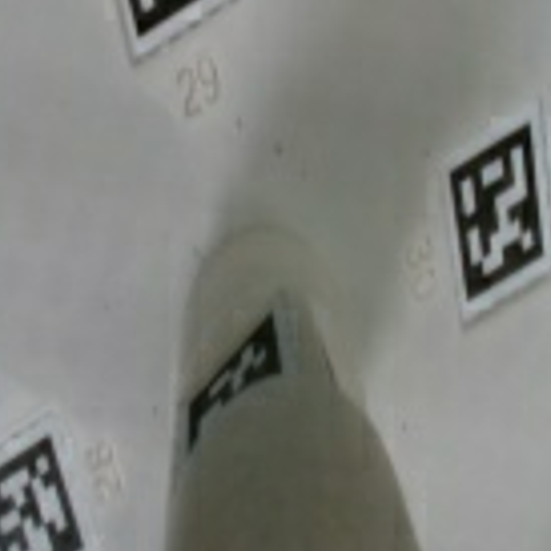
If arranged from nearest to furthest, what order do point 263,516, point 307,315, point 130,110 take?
1. point 263,516
2. point 307,315
3. point 130,110

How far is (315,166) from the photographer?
154mm

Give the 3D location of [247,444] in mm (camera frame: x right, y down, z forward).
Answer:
(-4, 14, 94)

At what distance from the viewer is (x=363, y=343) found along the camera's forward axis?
16.4 cm

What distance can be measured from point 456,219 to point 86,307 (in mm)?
93

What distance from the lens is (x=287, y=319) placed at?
0.123 meters

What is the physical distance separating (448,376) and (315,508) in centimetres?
9.5

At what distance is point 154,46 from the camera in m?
0.146

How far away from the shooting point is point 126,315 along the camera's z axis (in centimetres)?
15.6

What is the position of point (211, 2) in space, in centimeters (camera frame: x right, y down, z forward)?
(-1.5, -3.5, 14.5)

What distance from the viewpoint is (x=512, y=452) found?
0.173 metres

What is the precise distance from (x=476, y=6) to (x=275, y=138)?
0.165 feet

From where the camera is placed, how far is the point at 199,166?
0.152 metres

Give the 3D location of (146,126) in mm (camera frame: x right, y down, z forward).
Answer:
(-30, -20, 149)

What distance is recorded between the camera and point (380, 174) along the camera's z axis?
0.156m

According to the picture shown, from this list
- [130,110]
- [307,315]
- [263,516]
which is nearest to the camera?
[263,516]

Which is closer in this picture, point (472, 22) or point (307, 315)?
point (307, 315)

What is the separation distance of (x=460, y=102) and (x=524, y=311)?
37mm

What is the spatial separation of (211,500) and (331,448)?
18 millimetres

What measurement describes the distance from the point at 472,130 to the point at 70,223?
98mm

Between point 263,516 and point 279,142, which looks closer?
point 263,516

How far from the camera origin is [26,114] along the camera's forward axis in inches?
5.74

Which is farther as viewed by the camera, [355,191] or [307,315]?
[355,191]
